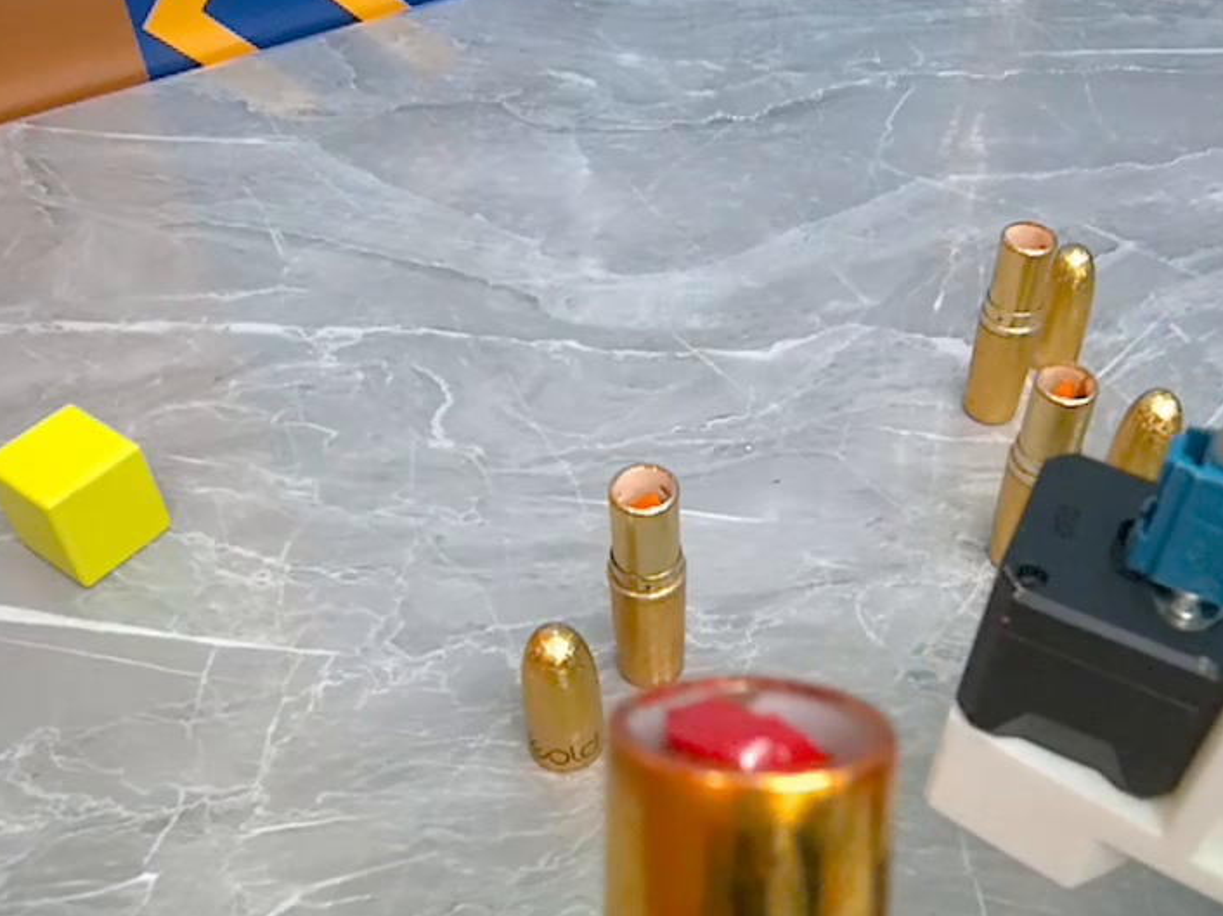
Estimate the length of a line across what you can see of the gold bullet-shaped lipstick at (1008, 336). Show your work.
Actual size ≈ 5.9 cm
Opposite edges: (990, 423), (1033, 223)
Size in the image = √((1033 - 990)² + (423 - 223)²) = 205 px
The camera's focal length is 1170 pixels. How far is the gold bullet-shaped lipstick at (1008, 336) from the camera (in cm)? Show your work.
Depth = focal length · actual size / size in the image = 1170 · 5.9 / 205 = 33.7 cm
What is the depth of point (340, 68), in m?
0.52
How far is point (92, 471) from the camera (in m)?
0.31
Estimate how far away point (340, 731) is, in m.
0.29
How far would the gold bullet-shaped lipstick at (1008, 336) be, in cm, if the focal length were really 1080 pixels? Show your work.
Depth = focal length · actual size / size in the image = 1080 · 5.9 / 205 = 31.1 cm
